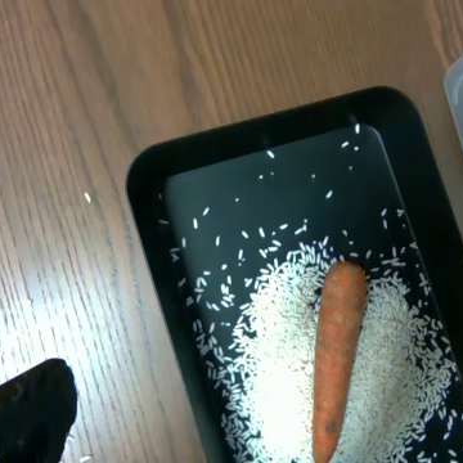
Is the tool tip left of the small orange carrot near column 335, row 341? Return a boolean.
true
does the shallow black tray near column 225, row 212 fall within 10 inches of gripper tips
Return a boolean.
true
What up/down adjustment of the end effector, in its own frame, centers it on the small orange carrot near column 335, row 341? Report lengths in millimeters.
You'd move 102 millimeters down.
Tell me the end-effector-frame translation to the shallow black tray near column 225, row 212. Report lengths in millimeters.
The gripper should go 27 millimeters left, 39 millimeters down and 186 millimeters forward.
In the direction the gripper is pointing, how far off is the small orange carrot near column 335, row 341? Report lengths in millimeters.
Roughly 132 millimeters ahead of the tips.
